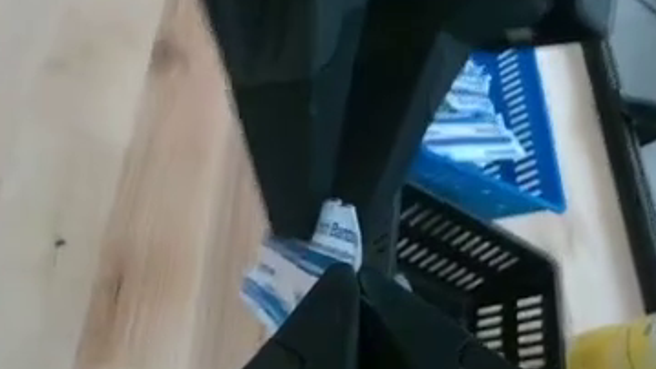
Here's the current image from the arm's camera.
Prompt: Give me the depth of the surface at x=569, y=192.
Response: 468mm.

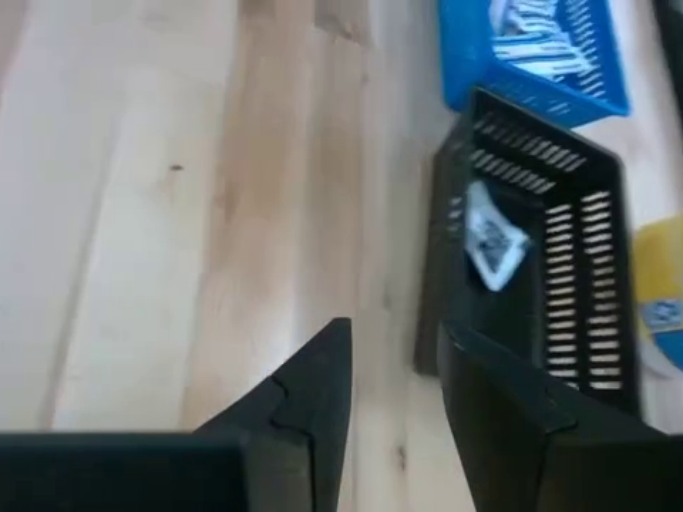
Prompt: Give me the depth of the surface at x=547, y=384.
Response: 71mm.

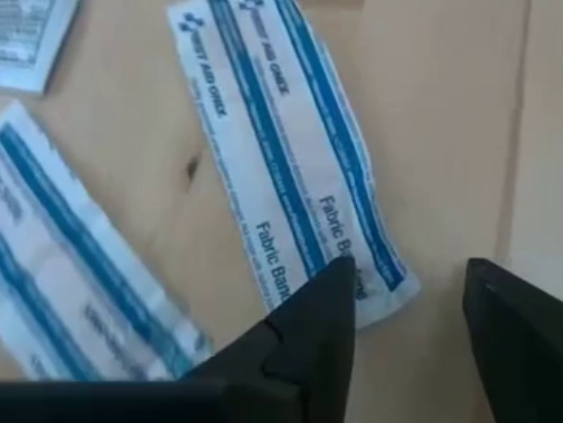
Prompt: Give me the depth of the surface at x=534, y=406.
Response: 70mm.

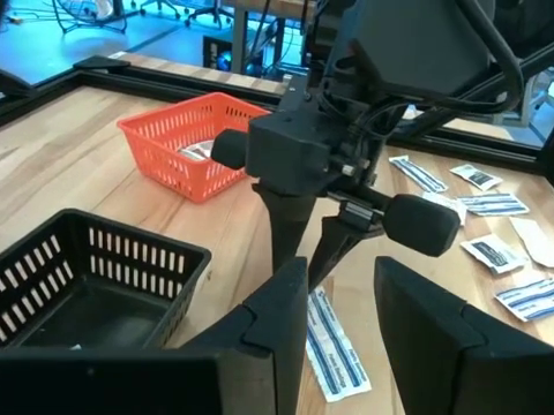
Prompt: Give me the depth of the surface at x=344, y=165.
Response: 215mm.

